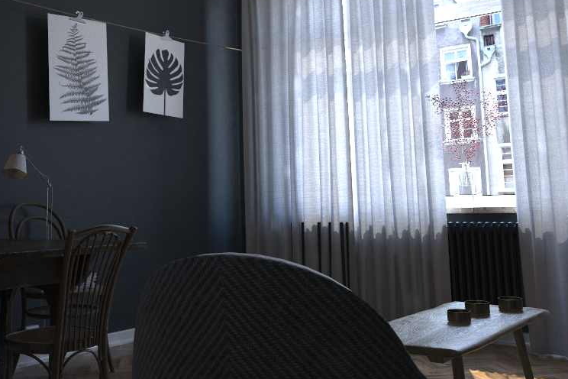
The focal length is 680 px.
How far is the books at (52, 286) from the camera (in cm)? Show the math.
Endpoints: (27, 288), (89, 285)
Actual size ≈ 33.6 cm
Apparent size = √((89 - 27)² + (288 - 285)²) = 62 px
Depth = focal length · actual size / apparent size = 680 · 33.6 / 62 = 368.5 cm
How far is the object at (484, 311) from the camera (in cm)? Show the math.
Endpoints: (447, 313), (522, 305)
Actual size ≈ 22.6 cm
Apparent size = √((522 - 447)² + (313 - 305)²) = 75 px
Depth = focal length · actual size / apparent size = 680 · 22.6 / 75 = 204.9 cm
